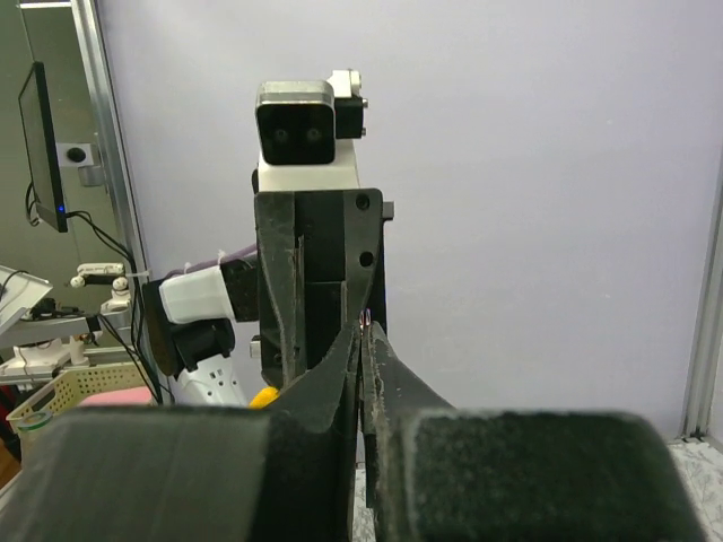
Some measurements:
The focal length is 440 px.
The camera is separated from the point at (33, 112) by 62 cm.
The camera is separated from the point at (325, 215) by 24 cm.
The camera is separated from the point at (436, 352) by 82 cm.
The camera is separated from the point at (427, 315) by 80 cm.
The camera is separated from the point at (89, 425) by 3 cm.
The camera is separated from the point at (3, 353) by 134 cm.
